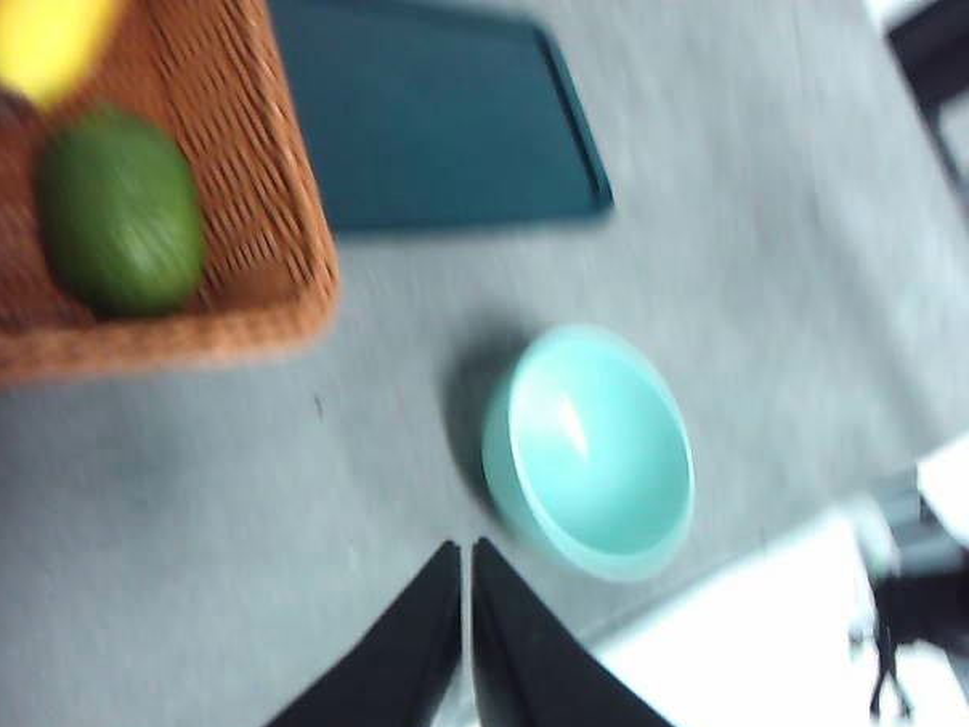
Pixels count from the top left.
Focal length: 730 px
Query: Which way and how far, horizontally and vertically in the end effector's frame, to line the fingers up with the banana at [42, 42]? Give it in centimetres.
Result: 16 centimetres left, 10 centimetres up
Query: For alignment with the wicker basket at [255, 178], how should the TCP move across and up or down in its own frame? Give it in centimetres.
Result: 9 centimetres left, 5 centimetres up
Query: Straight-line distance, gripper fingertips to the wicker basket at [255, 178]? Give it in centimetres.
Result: ~23 centimetres
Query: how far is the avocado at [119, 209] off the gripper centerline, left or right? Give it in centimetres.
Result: 12 centimetres left
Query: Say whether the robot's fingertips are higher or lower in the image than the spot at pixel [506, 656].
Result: higher
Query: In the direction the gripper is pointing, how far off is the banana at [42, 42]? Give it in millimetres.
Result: ~195 millimetres
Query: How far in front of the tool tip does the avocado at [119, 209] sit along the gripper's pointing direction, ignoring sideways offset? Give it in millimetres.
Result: ~161 millimetres
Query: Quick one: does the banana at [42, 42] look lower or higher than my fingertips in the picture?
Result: higher
